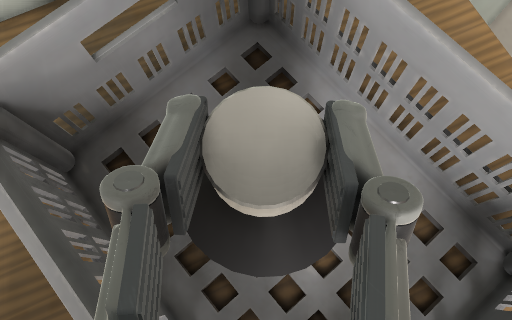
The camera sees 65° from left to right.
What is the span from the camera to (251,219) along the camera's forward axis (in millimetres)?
155

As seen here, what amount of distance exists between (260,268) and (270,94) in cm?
7.7

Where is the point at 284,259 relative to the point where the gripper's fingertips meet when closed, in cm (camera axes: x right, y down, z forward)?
(0.9, 4.5, 3.2)

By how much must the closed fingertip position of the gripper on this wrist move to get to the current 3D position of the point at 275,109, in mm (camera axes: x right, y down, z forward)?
(4, -13, -4)

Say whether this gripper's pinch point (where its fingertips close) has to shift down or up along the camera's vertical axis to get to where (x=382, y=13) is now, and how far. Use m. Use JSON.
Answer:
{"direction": "up", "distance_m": 0.106}

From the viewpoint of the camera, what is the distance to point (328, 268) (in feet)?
1.305

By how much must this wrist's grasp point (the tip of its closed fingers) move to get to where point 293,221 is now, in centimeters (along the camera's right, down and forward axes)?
(1.2, 2.8, 2.1)

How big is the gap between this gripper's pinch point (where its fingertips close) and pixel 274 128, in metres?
0.009

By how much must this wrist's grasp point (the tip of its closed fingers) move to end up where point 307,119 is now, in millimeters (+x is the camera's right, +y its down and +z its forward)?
(14, -10, -5)

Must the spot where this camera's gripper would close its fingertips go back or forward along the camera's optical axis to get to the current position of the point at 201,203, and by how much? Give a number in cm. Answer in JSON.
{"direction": "forward", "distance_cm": 3.1}

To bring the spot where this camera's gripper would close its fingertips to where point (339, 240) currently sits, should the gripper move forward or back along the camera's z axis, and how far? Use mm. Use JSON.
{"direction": "back", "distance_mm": 18}

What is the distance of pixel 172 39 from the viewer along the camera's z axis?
0.397 metres

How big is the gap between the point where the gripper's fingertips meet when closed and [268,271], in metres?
0.062

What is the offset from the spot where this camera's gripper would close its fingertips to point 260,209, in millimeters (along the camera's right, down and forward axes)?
(-1, 19, -11)

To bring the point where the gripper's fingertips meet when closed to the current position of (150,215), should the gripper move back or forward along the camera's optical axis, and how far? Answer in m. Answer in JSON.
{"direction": "back", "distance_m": 0.038}

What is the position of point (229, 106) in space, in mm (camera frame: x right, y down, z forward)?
(-9, -18, 133)

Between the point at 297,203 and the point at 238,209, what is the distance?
0.021 metres

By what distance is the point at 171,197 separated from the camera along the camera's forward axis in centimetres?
11.1

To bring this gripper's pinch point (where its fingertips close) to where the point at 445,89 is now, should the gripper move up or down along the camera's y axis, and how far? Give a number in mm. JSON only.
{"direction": "up", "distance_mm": 49}
